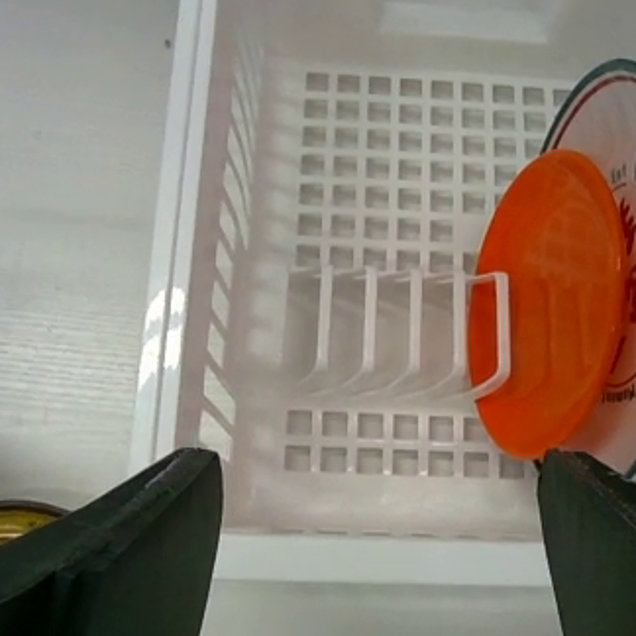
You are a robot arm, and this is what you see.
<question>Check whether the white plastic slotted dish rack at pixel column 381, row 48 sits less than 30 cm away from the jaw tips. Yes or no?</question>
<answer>no</answer>
